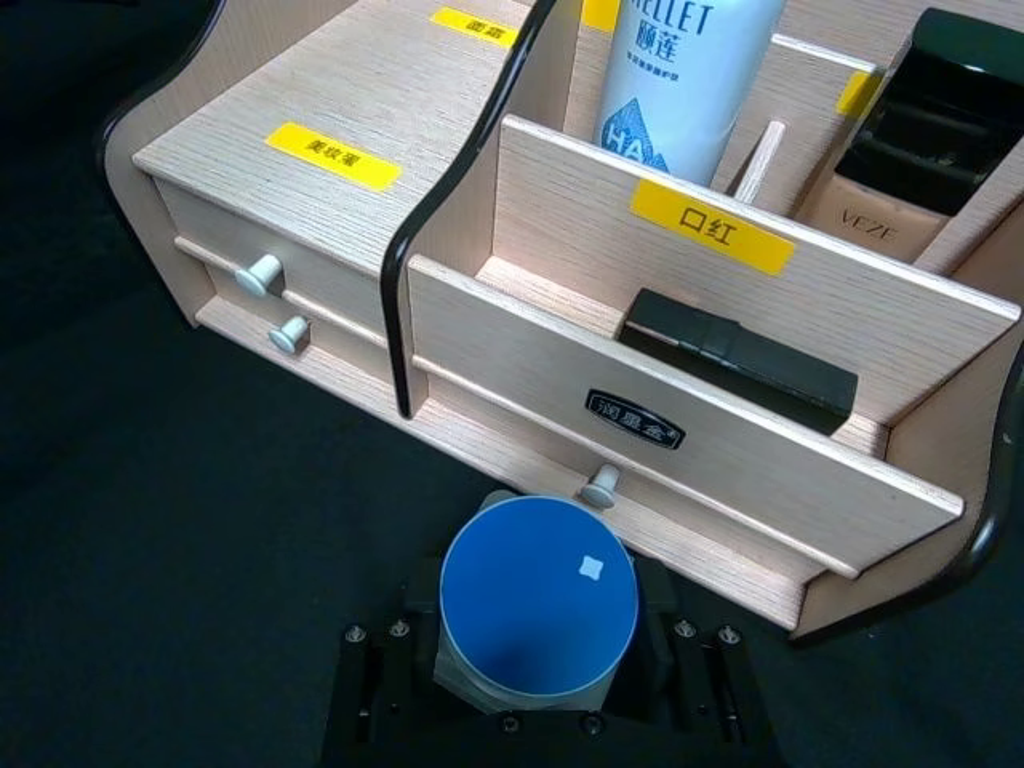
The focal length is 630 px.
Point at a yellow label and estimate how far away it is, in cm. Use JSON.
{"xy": [669, 208], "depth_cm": 19.3}
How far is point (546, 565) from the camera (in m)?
0.174
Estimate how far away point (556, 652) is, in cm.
16.6
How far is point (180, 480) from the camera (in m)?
0.235
